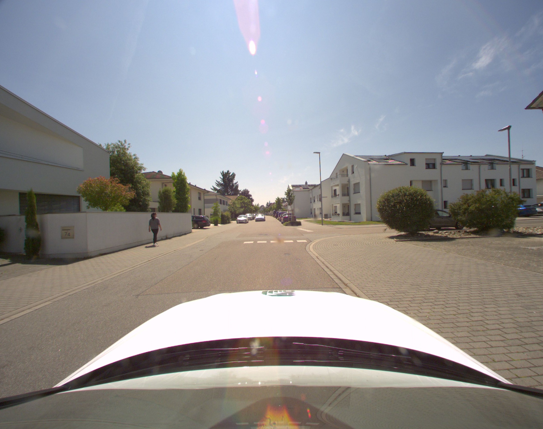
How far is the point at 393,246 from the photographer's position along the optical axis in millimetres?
7939

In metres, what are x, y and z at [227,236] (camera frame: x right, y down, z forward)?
(-3.09, 1.51, 14.29)

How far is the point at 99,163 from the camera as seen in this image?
13.8 meters

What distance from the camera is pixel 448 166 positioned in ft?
88.3

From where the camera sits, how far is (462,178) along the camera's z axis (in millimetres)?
27142

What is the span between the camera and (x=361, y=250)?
7.59 meters

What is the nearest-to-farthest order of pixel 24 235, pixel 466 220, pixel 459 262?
pixel 459 262
pixel 24 235
pixel 466 220

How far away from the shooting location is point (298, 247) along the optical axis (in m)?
8.87

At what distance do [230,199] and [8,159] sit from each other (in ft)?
177

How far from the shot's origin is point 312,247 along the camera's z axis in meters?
8.65

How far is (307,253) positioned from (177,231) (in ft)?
38.6

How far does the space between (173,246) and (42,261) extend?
4.48 m

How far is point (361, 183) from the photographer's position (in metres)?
26.6

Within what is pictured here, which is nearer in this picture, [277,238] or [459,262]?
[459,262]

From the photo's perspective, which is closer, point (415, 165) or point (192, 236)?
point (192, 236)

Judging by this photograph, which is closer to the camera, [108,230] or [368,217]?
[108,230]

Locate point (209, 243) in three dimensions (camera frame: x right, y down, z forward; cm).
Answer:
(-335, 155, 1112)

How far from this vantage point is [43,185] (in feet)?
33.9

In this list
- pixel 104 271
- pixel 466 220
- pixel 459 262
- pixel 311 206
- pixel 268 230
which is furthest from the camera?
pixel 311 206

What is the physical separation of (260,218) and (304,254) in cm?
3453

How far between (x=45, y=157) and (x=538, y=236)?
24.0m

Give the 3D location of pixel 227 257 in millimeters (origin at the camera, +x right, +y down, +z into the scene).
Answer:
(-1562, 1499, 7313)

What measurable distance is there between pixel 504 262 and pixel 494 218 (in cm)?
713
